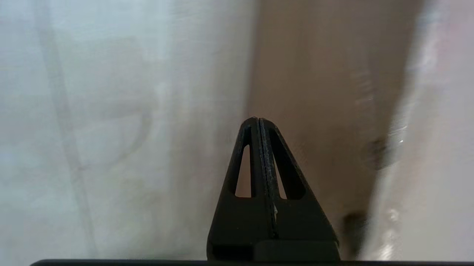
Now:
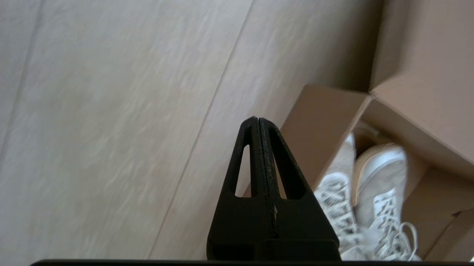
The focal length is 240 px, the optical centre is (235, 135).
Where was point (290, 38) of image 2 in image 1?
out of view
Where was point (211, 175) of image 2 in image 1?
[97, 76]
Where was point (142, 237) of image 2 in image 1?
[40, 209]
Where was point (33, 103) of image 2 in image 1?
out of view
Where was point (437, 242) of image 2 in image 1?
out of view
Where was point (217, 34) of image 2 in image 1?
out of view
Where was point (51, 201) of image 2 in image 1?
out of view
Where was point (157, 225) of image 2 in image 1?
[52, 185]
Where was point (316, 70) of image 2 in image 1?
out of view
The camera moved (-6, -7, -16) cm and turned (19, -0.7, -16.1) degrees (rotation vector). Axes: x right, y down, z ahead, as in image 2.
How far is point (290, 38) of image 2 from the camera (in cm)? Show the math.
Same point in image 1: out of view, so can't triangulate
Depth ~ 32.2 cm
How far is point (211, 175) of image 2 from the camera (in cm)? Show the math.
Same point in image 1: (97, 76)
Lens distortion: small
With the camera's turn undone = (97, 76) rotated by (-19, 0.7, 16.1) degrees = (117, 122)
Shift in x = 117 - 211 = -94 px
Pixels from centre = 117 - 235 = -118 px
Depth = (focal length * move right - pixels from centre * move ahead) / shift = (240 * (-6) - (-118) * (-16)) / (-94) = (-1440 - 1888) / (-94) = -3328 / (-94) = 35.4 cm
